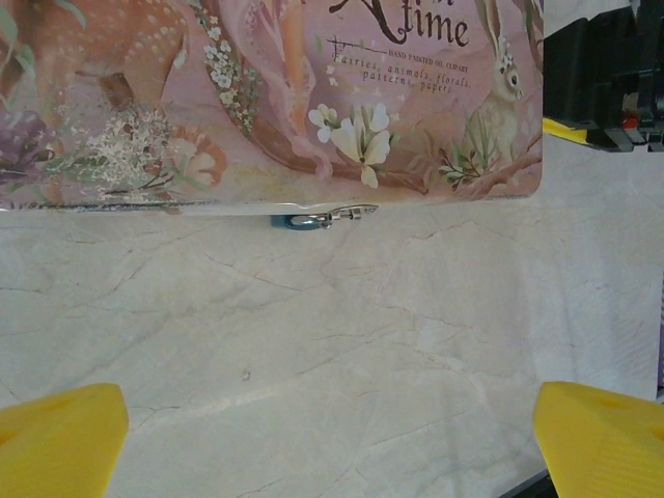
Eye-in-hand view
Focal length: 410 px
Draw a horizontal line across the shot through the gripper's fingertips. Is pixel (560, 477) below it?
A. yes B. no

A.

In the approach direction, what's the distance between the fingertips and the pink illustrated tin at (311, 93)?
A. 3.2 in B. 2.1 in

A.

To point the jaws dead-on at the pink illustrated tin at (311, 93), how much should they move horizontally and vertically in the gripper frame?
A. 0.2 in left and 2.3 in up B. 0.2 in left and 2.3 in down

A.

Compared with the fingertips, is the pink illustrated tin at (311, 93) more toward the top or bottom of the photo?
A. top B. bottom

A.

